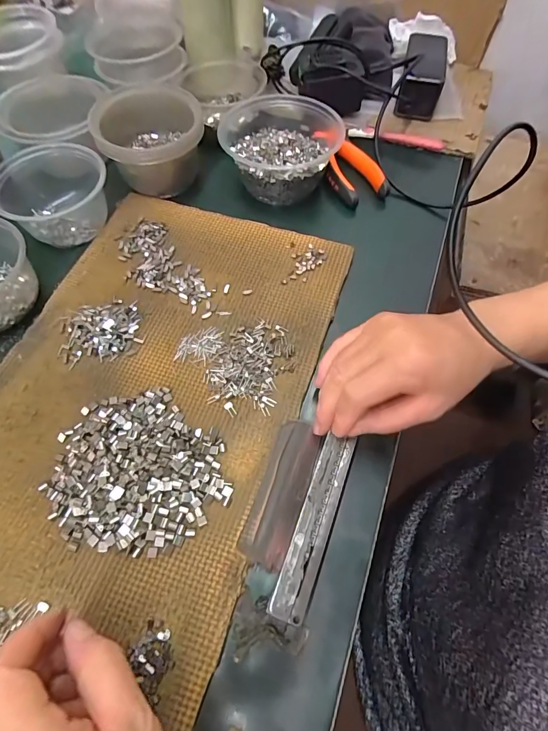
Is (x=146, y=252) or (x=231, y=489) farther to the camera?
(x=146, y=252)

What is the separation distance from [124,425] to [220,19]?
0.55m

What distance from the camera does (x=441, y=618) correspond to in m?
0.22

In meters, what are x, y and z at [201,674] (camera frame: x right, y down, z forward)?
(-0.044, 0.188, 0.227)

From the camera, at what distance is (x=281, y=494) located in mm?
275

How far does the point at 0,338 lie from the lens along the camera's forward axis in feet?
1.15

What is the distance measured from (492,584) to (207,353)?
0.845 ft

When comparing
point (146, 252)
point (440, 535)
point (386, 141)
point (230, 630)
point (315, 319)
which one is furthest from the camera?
point (386, 141)

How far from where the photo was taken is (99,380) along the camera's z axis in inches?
12.78

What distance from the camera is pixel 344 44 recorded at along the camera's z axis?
46.7cm

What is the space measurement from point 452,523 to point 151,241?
1.260 ft

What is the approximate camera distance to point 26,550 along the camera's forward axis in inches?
10.27

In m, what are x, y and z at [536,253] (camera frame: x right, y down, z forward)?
(0.300, -0.128, 0.426)

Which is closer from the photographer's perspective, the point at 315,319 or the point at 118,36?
the point at 315,319

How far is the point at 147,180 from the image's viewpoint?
41.8 cm

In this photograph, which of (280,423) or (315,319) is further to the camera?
(315,319)

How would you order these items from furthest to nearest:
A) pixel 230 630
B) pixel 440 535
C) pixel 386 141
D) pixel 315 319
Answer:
pixel 386 141 > pixel 315 319 > pixel 440 535 > pixel 230 630

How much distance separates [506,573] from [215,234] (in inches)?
14.81

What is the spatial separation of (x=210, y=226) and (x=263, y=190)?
0.238 feet

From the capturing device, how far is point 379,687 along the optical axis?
302mm

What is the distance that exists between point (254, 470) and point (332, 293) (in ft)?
0.61

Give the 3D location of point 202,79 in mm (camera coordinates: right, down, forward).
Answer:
(-100, -402, 525)

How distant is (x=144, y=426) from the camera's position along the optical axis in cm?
29.4
